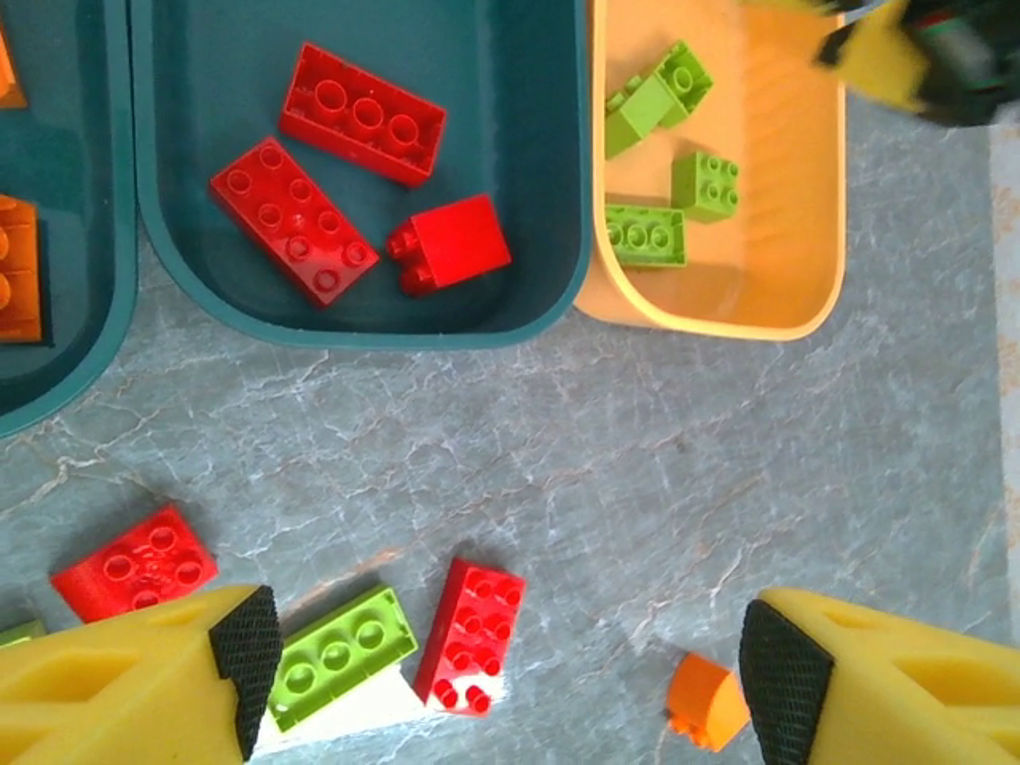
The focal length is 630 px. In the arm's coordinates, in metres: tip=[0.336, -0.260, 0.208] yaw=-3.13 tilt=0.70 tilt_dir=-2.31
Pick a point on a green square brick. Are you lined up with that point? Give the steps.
Green square brick: at (706, 195)
Where the gripper would land if lowered vertically: (284, 486)
Gap right in the image ≈ 0.216 m
Gap up in the image ≈ 0.148 m
Image right, in the arm's axes = (cos(yaw), sin(yaw)) = (cos(-3.13), sin(-3.13)) = (-1.000, -0.012)
Image up, in the arm's axes = (-sin(yaw), cos(yaw)) = (0.012, -1.000)
Move = gap right × image right + gap up × image up = 0.216 × (-1.000, -0.012) + 0.148 × (0.012, -1.000) = (-0.214, -0.151) m
Target = tip + move = (0.336, -0.260) + (-0.214, -0.151) = (0.122, -0.411) m
Distance to move = √((-0.214)² + (-0.151)²) = 0.262 m
Lined up (within 0.02 m)? 0.262 ≥ 0.02, so no
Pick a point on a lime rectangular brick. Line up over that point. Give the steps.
Lime rectangular brick: at (362, 638)
Where the gripper would land if lowered vertically: (284, 486)
Gap right in the image ≈ 0.030 m
Gap up in the image ≈ -0.066 m
Image right, in the arm's axes = (cos(yaw), sin(yaw)) = (cos(-3.13), sin(-3.13)) = (-1.000, -0.012)
Image up, in the arm's axes = (-sin(yaw), cos(yaw)) = (0.012, -1.000)
Move = gap right × image right + gap up × image up = 0.030 × (-1.000, -0.012) + (-0.066) × (0.012, -1.000) = (-0.031, 0.066) m
Target = tip + move = (0.336, -0.260) + (-0.031, 0.066) = (0.305, -0.194) m
Distance to move = √((-0.031)² + 0.066²) = 0.073 m
Lined up already (within 0.02 m)? 0.073 ≥ 0.02, so no
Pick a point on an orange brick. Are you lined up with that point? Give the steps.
Orange brick: at (26, 251)
Where the gripper would land if lowered vertically: (284, 486)
Gap right in the image ≈ -0.088 m
Gap up in the image ≈ 0.088 m
Image right, in the arm's axes = (cos(yaw), sin(yaw)) = (cos(-3.13), sin(-3.13)) = (-1.000, -0.012)
Image up, in the arm's axes = (-sin(yaw), cos(yaw)) = (0.012, -1.000)
Move = gap right × image right + gap up × image up = -0.088 × (-1.000, -0.012) + 0.088 × (0.012, -1.000) = (0.089, -0.087) m
Target = tip + move = (0.336, -0.260) + (0.089, -0.087) = (0.425, -0.347) m
Distance to move = √(0.089² + (-0.087)²) = 0.124 m
Lined up (within 0.02 m)? 0.124 ≥ 0.02, so no
